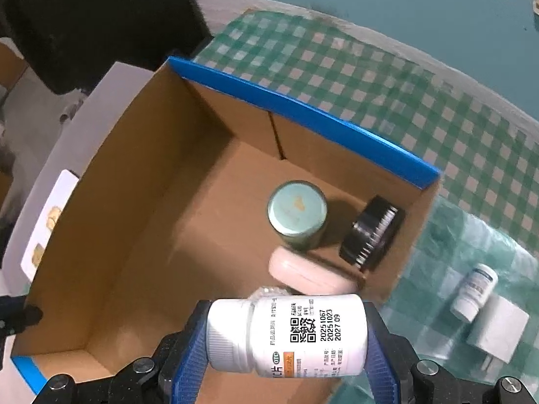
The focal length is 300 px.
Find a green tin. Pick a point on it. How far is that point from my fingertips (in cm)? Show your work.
Where the fingertips would meet: pixel (288, 315), depth ≈ 12.9 cm
Green tin: pixel (298, 212), depth ≈ 21.0 cm
Forward = object depth − fingertip depth = 21.0 − 12.9 = 8.1 cm
Right of the fingertips ≈ 0.8 cm
Down from the fingertips ≈ -5.0 cm
Total distance = √(forward² + right² + down²) = √(8.1² + 0.8² + (-5.0)²) = 9.6 cm
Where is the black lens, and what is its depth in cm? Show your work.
Location: (374, 232)
Edge pixels: (352, 265), (392, 203)
Size in the image = √((392 − 352)² + (265 − 203)²) = 74 px
Real size ≈ 5.5 cm
Distance from the camera = focal length × real size / size in the image = 300 × 5.5 / 74 = 22.3 cm
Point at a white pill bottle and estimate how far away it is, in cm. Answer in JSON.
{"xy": [298, 337], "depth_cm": 10.2}
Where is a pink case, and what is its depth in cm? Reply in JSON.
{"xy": [303, 273], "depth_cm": 22.6}
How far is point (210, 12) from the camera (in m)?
0.880
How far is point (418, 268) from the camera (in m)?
0.251
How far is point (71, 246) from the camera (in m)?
0.206
